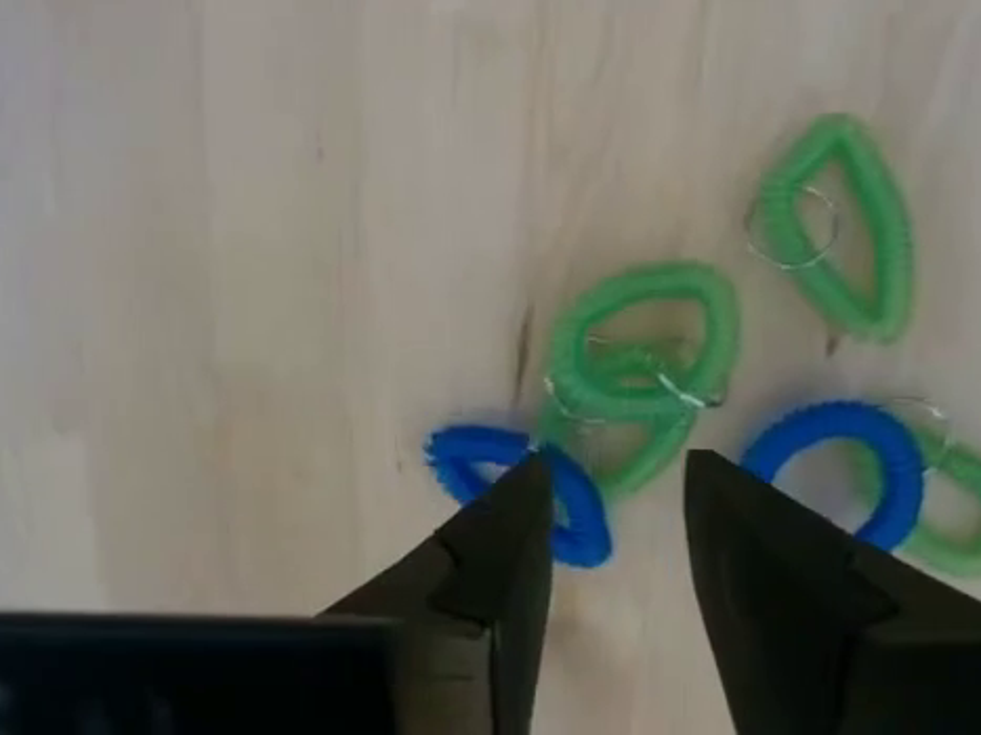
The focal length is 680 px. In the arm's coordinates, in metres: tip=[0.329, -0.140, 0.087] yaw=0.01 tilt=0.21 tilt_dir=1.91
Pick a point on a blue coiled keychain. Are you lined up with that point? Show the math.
Blue coiled keychain: at (578, 505)
Where the gripper would land: (593, 392)
Offset right in the picture ≈ -0.004 m
Offset up in the picture ≈ -0.032 m
Picture right, in the arm's axes = (cos(yaw), sin(yaw)) = (cos(0.01), sin(0.01)) = (1.000, 0.010)
Picture up, in the arm's axes = (-sin(yaw), cos(yaw)) = (-0.010, 1.000)
Move = offset right × picture right + offset up × picture up = -0.004 × (1.000, 0.010) + (-0.032) × (-0.010, 1.000) = (-0.004, -0.032) m
Goal = tip + move = (0.329, -0.140) + (-0.004, -0.032) = (0.325, -0.172) m
Distance to move = √((-0.004)² + (-0.032)²) = 0.032 m
Lined up (within 0.02 m)? 0.032 ≥ 0.02, so no
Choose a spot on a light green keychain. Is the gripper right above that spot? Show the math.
Light green keychain: at (645, 347)
Where the gripper would land: (593, 392)
Offset right in the picture ≈ 0.014 m
Offset up in the picture ≈ 0.011 m
Picture right, in the arm's axes = (cos(yaw), sin(yaw)) = (cos(0.01), sin(0.01)) = (1.000, 0.010)
Picture up, in the arm's axes = (-sin(yaw), cos(yaw)) = (-0.010, 1.000)
Move = offset right × picture right + offset up × picture up = 0.014 × (1.000, 0.010) + 0.011 × (-0.010, 1.000) = (0.014, 0.011) m
Goal = tip + move = (0.329, -0.140) + (0.014, 0.011) = (0.343, -0.129) m
Distance to move = √(0.014² + 0.011²) = 0.018 m
Lined up (within 0.02 m)? 0.018 < 0.02, so yes
